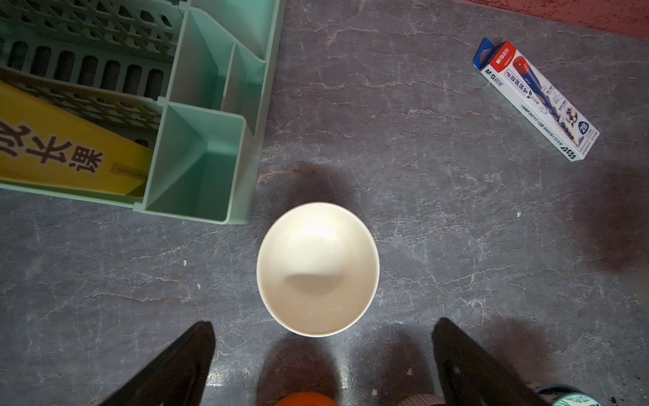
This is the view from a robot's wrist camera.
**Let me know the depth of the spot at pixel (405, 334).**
27.7 centimetres

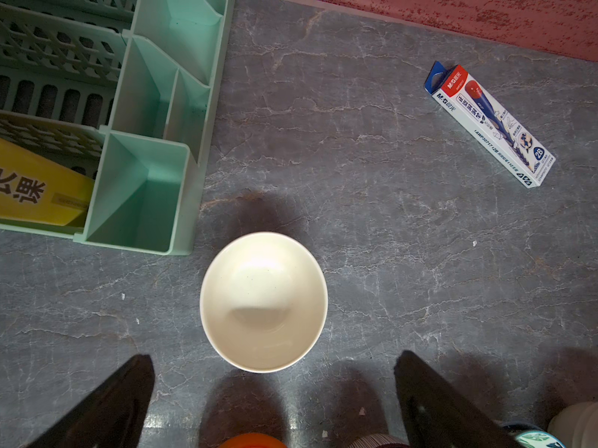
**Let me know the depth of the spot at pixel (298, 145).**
31.2 centimetres

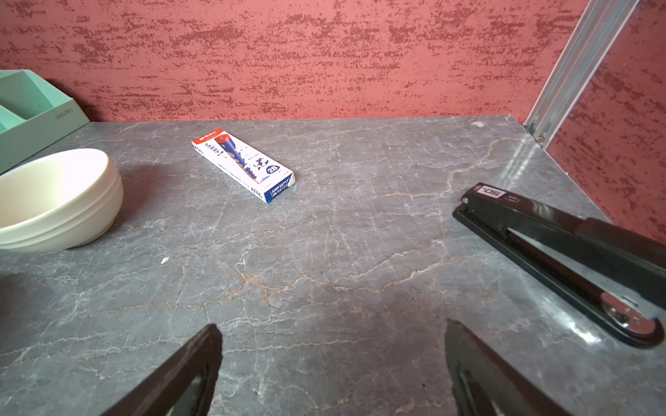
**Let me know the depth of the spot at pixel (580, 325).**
17.4 centimetres

